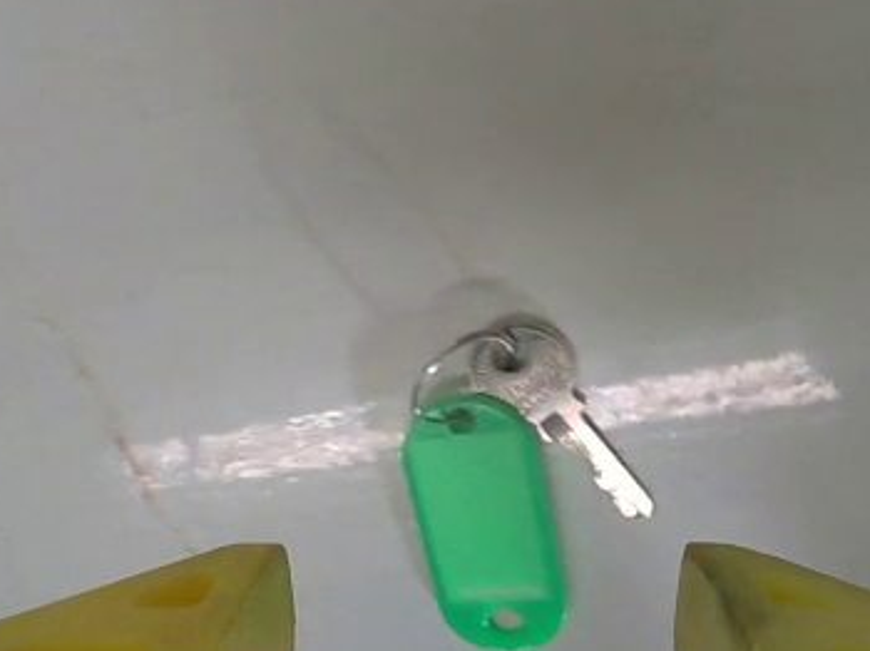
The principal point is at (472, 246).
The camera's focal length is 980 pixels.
Report the 3D vector pointing from the gripper's fingertips to the small silvery key blade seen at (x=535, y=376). Axes: x right, y up, z backward. Units: cm. Answer: [0.9, 1.3, -5.9]
Report the 3D vector pointing from the gripper's fingertips to the green tag. Axes: x right, y up, z backward. Units: cm. Answer: [-0.1, 0.1, -6.0]
